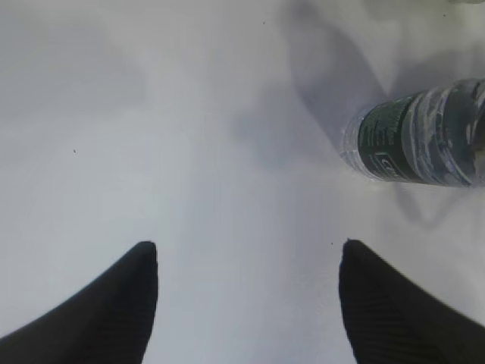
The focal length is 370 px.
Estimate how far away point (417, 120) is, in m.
0.197
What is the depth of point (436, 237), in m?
0.302
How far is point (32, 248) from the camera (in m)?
0.254
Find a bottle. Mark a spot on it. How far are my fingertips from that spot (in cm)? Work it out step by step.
Where the fingertips would meet: pixel (249, 267), depth: about 12.0 cm
Bottle: pixel (421, 136), depth: about 19.4 cm
Ahead = object depth - fingertip depth = 19.4 - 12.0 = 7.4 cm
Right of the fingertips: about 9.0 cm
Down from the fingertips: about -4.9 cm
Straight-line distance = sqrt(ahead^2 + right^2 + down^2) = sqrt(7.4^2 + 9.0^2 + (-4.9)^2) = 12.6 cm
